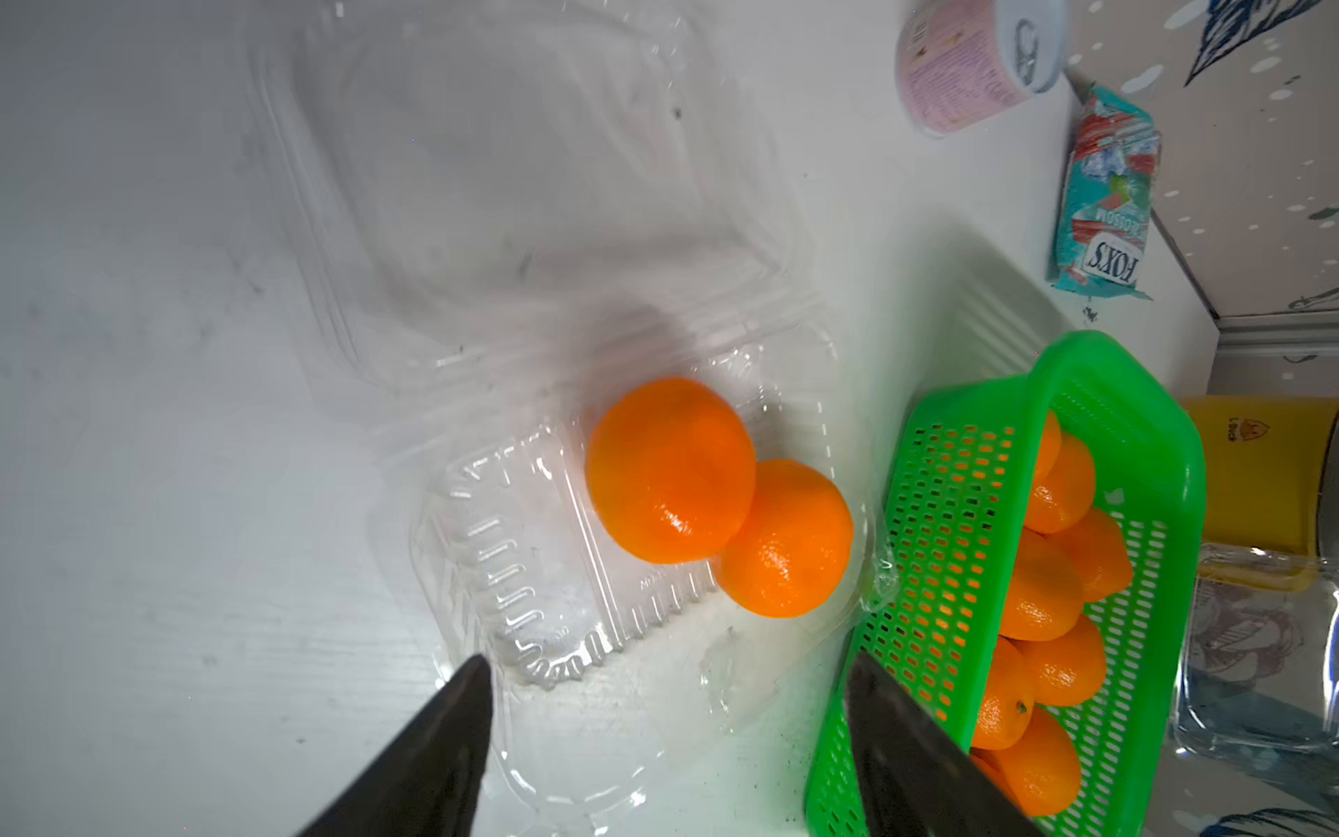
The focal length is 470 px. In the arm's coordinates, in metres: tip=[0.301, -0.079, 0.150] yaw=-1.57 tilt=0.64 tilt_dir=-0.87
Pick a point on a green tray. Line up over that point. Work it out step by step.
Green tray: pixel (969, 443)
Where the gripper would land: (515, 507)
Gap right in the image ≈ 0.246 m
Gap up in the image ≈ 0.019 m
Image right, in the arm's axes = (cos(yaw), sin(yaw)) = (cos(-1.57), sin(-1.57)) = (0.001, -1.000)
Image up, in the arm's axes = (-sin(yaw), cos(yaw)) = (1.000, 0.001)
Move = gap right × image right + gap up × image up = 0.246 × (0.001, -1.000) + 0.019 × (1.000, 0.001) = (0.019, -0.246) m
Target = tip + move = (0.301, -0.079) + (0.019, -0.246) = (0.320, -0.325) m
Length of the move = √(0.019² + (-0.246)²) = 0.247 m
Lined up already (within 0.02 m)? 0.247 ≥ 0.02, so no
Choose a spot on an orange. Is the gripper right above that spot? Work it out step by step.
Orange: pixel (671, 448)
Where the gripper would land: (515, 507)
Gap right in the image ≈ 0.045 m
Gap up in the image ≈ 0.030 m
Image right, in the arm's axes = (cos(yaw), sin(yaw)) = (cos(-1.57), sin(-1.57)) = (0.001, -1.000)
Image up, in the arm's axes = (-sin(yaw), cos(yaw)) = (1.000, 0.001)
Move = gap right × image right + gap up × image up = 0.045 × (0.001, -1.000) + 0.030 × (1.000, 0.001) = (0.030, -0.045) m
Target = tip + move = (0.301, -0.079) + (0.030, -0.045) = (0.331, -0.124) m
Length of the move = √(0.030² + (-0.045)²) = 0.054 m
Lined up (within 0.02 m)? 0.054 ≥ 0.02, so no
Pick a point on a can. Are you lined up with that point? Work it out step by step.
Can: pixel (978, 50)
Where the gripper would land: (515, 507)
Gap right in the image ≈ 0.250 m
Gap up in the image ≈ 0.230 m
Image right, in the arm's axes = (cos(yaw), sin(yaw)) = (cos(-1.57), sin(-1.57)) = (0.001, -1.000)
Image up, in the arm's axes = (-sin(yaw), cos(yaw)) = (1.000, 0.001)
Move = gap right × image right + gap up × image up = 0.250 × (0.001, -1.000) + 0.230 × (1.000, 0.001) = (0.230, -0.250) m
Target = tip + move = (0.301, -0.079) + (0.230, -0.250) = (0.531, -0.329) m
Length of the move = √(0.230² + (-0.250)²) = 0.340 m
Lined up (within 0.02 m)? 0.340 ≥ 0.02, so no
